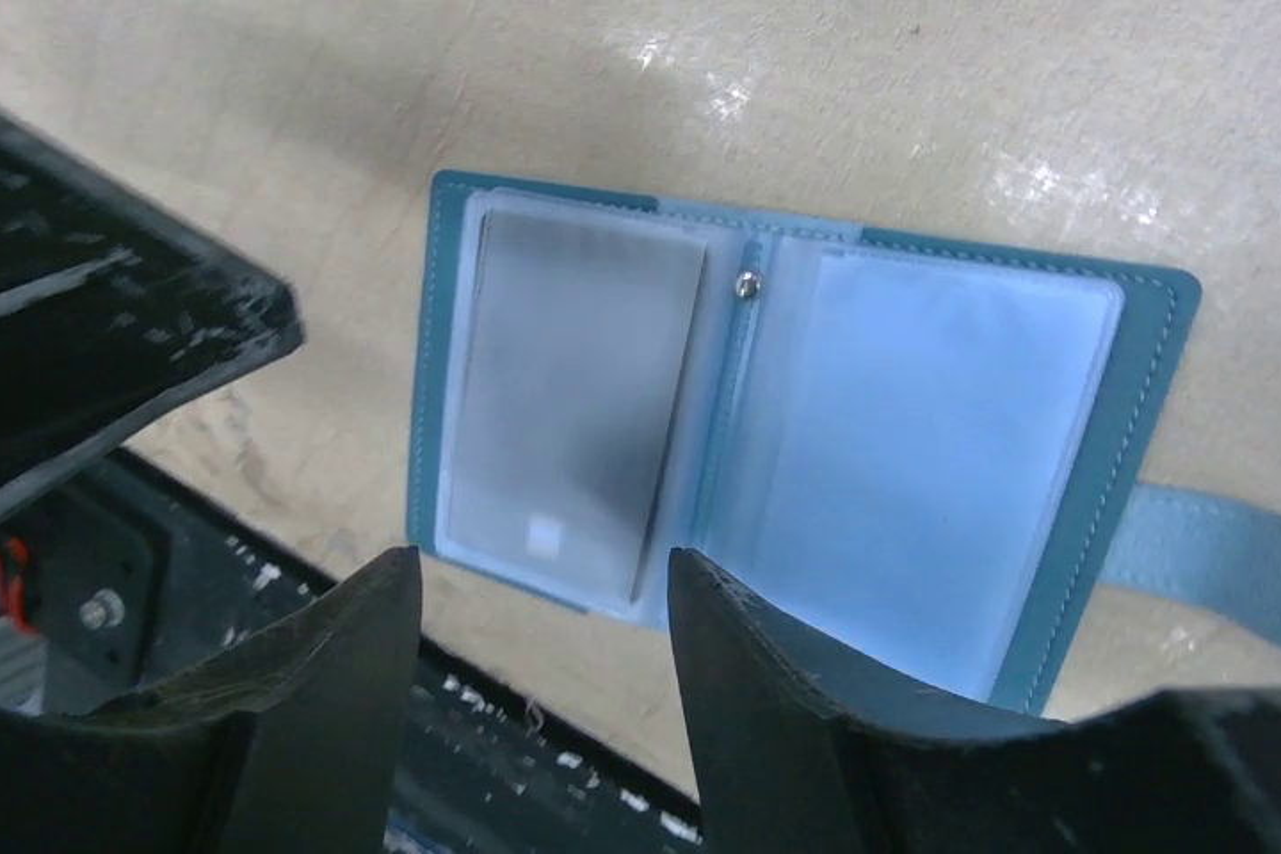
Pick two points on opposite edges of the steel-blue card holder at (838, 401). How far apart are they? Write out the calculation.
Physical span ~ 16.0 cm
Edges: (414, 390), (1127, 494)
Span in the image = sqrt((1127 - 414)**2 + (494 - 390)**2) = 721 px
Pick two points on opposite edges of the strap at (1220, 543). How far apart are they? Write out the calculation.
Physical span ~ 2.1 cm
Edges: (1198, 603), (1236, 502)
Span in the image = sqrt((1236 - 1198)**2 + (603 - 502)**2) = 108 px
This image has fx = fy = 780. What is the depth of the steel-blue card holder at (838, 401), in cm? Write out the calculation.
Distance from the camera = focal length * physical span / span in the image = 780 * 16.0 / 721 = 17.3 cm
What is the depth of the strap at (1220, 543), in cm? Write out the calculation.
Distance from the camera = focal length * physical span / span in the image = 780 * 2.1 / 108 = 15.2 cm
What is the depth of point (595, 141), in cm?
17.4
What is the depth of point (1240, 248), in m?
0.13
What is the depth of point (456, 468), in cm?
19.8
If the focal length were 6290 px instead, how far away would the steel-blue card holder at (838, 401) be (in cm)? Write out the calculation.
Distance from the camera = focal length * physical span / span in the image = 6290 * 16.0 / 721 = 139.6 cm
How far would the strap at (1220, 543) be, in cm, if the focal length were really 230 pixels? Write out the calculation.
Distance from the camera = focal length * physical span / span in the image = 230 * 2.1 / 108 = 4.5 cm
